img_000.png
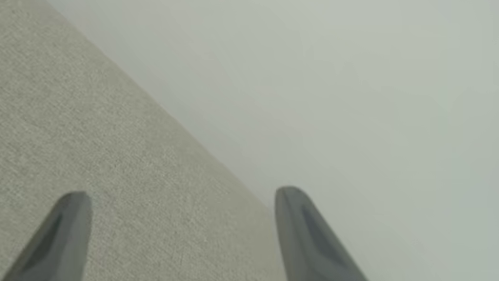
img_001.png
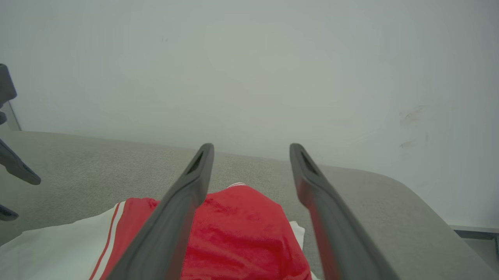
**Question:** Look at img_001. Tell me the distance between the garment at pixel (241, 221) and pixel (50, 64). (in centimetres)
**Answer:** 81.5 cm

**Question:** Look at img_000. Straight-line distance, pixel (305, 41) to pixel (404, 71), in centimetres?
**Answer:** 13.4 cm

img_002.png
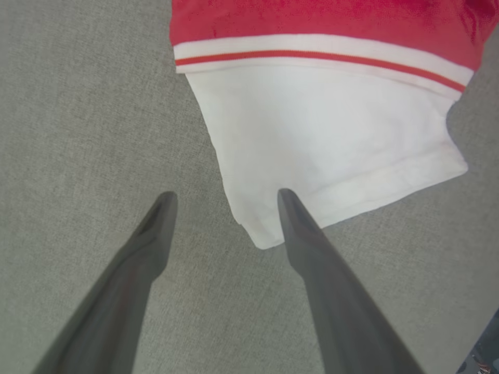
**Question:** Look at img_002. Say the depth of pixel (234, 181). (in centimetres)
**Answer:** 16.9 cm

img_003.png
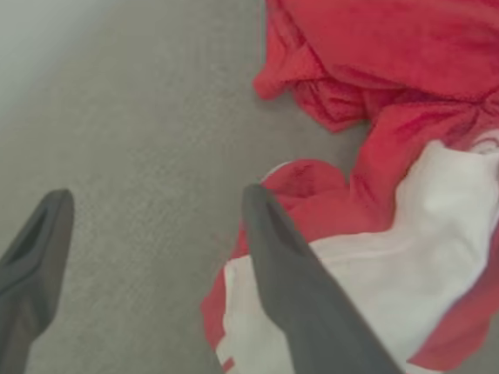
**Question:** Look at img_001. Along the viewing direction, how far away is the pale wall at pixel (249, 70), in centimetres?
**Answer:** 53.5 cm

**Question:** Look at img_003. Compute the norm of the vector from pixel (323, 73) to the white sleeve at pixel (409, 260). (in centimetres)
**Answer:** 11.8 cm

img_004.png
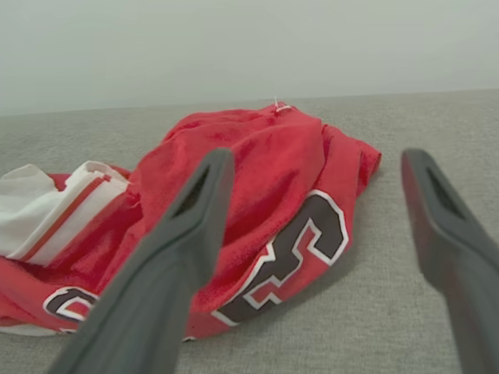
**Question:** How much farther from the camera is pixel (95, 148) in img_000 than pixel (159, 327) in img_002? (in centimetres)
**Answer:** 12.5 cm

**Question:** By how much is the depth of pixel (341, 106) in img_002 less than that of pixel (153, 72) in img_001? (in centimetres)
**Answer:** 41.4 cm

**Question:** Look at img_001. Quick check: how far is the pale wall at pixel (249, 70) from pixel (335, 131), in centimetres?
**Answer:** 31.7 cm

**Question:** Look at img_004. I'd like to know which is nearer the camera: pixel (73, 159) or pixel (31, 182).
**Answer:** Pixel (31, 182)

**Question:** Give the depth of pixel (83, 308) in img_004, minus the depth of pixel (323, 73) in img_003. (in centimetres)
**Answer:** -4.1 cm

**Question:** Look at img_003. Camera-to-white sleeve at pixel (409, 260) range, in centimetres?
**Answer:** 17.8 cm

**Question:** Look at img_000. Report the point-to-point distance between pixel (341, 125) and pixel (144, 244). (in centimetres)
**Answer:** 41.5 cm

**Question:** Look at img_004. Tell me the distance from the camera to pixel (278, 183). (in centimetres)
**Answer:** 21.3 cm

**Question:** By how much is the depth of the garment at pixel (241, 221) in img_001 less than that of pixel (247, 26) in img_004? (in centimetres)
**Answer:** 37.5 cm

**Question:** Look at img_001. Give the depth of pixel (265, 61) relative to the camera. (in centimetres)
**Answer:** 52.1 cm

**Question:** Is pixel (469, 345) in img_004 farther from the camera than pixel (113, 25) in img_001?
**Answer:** No

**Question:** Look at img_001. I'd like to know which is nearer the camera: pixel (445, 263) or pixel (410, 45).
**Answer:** Pixel (445, 263)

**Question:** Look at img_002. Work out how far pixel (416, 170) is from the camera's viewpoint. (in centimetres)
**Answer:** 15.8 cm

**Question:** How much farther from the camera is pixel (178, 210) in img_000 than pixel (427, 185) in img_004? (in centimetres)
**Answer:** 26.3 cm

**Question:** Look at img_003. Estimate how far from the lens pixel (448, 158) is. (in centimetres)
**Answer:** 18.2 cm

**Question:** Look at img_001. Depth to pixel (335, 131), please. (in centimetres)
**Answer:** 57.4 cm

